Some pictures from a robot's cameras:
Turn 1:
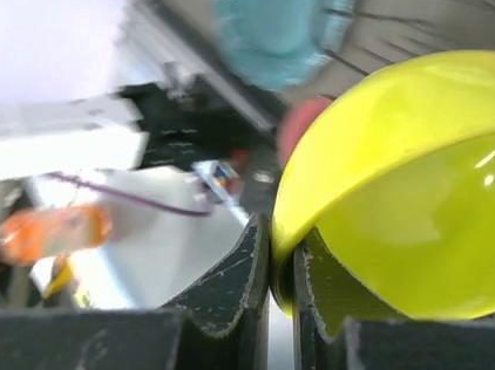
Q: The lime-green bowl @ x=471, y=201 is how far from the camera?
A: 17.0 cm
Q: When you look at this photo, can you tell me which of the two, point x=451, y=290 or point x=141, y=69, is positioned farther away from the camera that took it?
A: Point x=141, y=69
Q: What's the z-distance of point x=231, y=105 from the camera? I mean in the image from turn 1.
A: 57.1 cm
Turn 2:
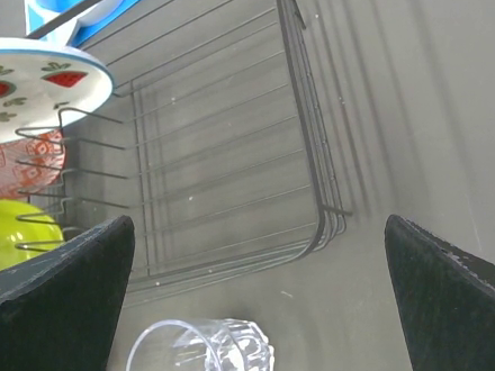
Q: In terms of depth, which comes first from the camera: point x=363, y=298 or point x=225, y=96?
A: Point x=363, y=298
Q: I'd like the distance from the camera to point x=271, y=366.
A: 35.8 cm
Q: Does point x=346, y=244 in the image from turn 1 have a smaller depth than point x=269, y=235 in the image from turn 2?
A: Yes
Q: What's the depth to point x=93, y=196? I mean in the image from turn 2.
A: 49.1 cm
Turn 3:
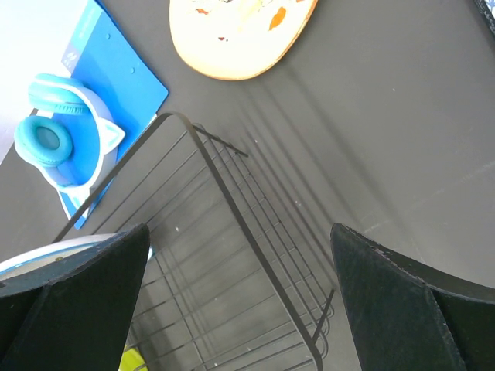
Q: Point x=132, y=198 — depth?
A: 46.3 cm
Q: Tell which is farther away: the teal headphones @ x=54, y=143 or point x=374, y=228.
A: The teal headphones @ x=54, y=143
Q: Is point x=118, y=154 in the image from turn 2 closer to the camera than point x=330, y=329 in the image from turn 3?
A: No
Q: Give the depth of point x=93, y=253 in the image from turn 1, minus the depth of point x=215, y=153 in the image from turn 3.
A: 56.5 cm
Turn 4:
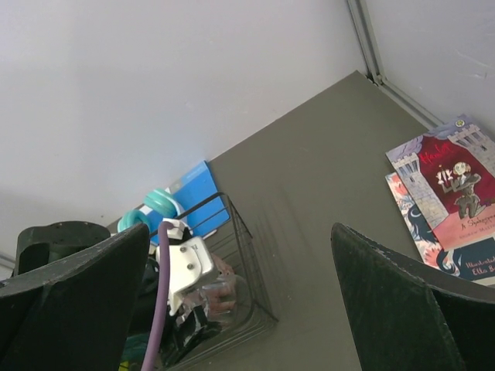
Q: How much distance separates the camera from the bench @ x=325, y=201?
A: 56.5 cm
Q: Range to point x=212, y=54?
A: 66.5 cm
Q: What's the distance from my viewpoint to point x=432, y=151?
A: 47.1 cm
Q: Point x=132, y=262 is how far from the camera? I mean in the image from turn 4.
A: 12.6 cm
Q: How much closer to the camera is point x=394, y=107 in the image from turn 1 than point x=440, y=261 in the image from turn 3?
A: 15.6 cm
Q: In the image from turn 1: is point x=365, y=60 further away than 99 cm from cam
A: No
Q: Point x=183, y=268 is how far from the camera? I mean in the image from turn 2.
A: 42.0 cm
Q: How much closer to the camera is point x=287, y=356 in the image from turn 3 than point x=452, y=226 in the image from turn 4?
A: 6.0 cm
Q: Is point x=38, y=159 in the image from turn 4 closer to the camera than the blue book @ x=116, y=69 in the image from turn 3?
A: No
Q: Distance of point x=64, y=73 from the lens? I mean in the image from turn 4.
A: 63.2 cm
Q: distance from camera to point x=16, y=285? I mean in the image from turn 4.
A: 7.4 cm
